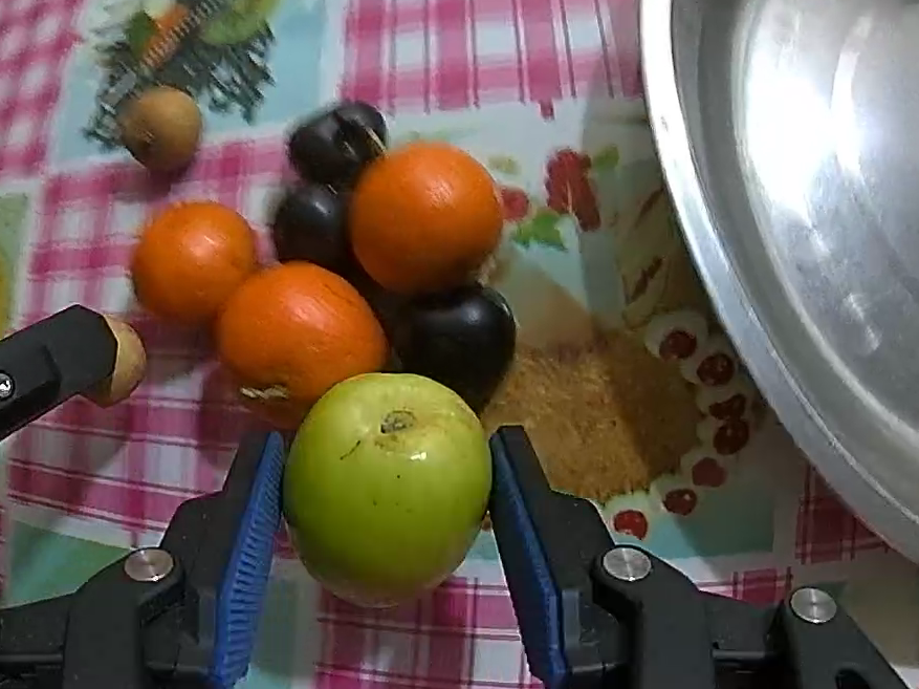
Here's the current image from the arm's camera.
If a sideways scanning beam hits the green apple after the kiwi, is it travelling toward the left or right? right
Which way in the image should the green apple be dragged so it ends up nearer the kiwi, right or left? left
